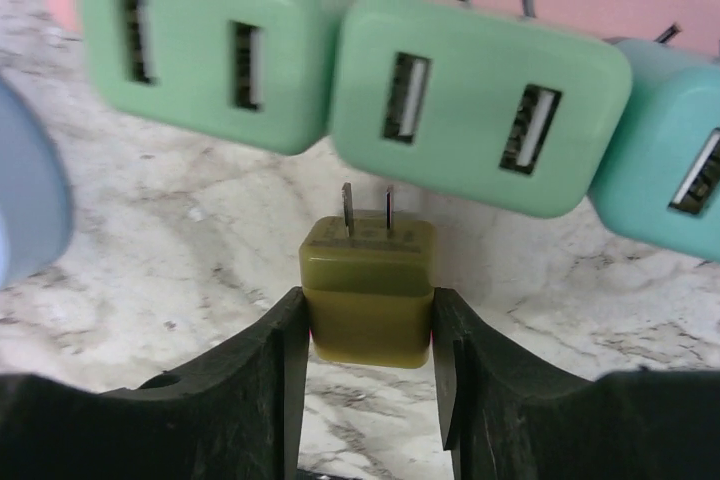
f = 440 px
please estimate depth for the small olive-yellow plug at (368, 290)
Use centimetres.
13.0 cm
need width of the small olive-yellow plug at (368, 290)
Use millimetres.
39 mm
